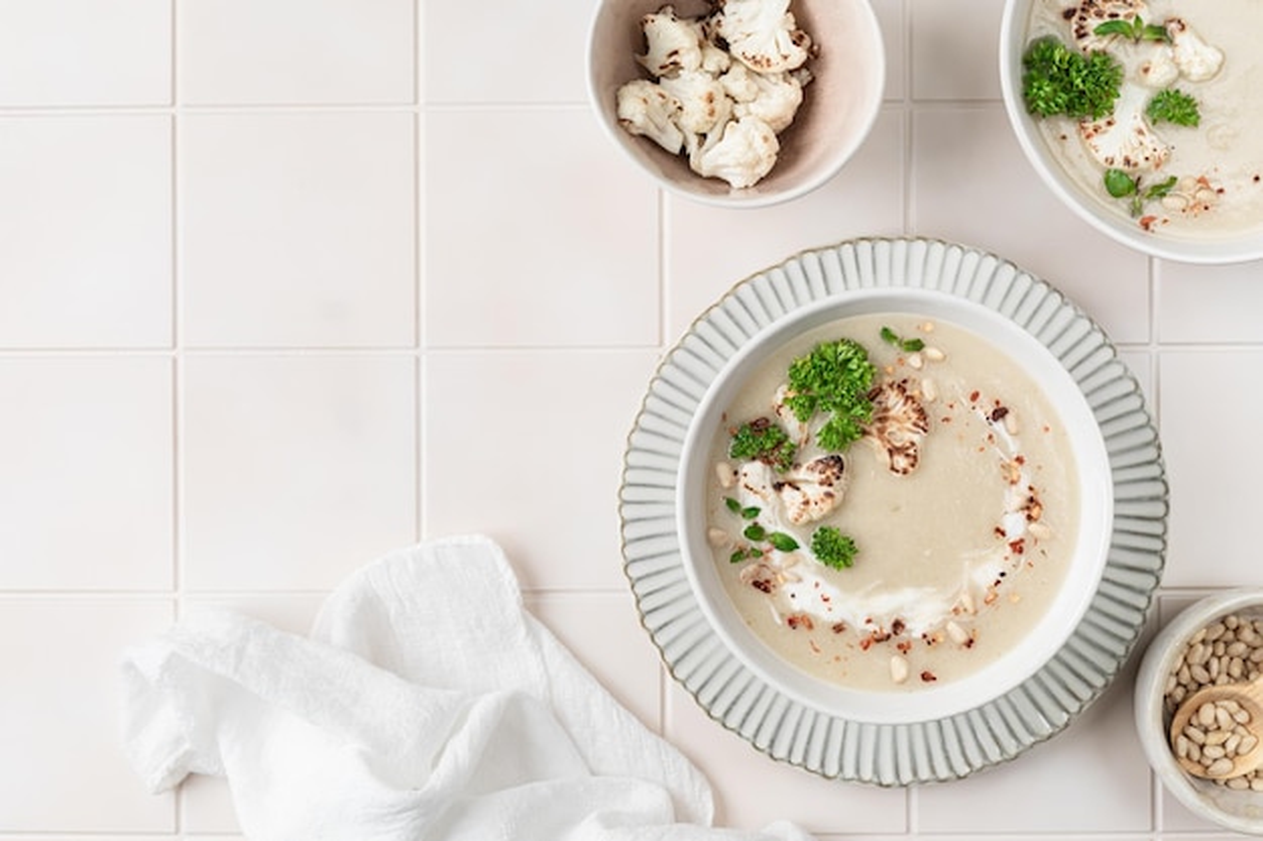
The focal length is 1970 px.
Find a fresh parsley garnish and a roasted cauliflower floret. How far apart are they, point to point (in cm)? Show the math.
Fresh parsley garnish: pixel (832, 392), depth ≈ 77.7 cm
Roasted cauliflower floret: pixel (898, 426), depth ≈ 77.9 cm
Difference across the image ≈ 3.0 cm
Depth difference = 77.9 - 77.7 = 0.2 cm
Distance = √(difference across the image² + depth difference²) = √(3.0² + 0.2²) = 3.0 cm
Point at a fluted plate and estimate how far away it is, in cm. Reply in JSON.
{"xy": [951, 731], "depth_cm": 80.1}
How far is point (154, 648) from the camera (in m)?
0.808
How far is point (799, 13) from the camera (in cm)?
79.2
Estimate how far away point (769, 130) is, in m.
0.778
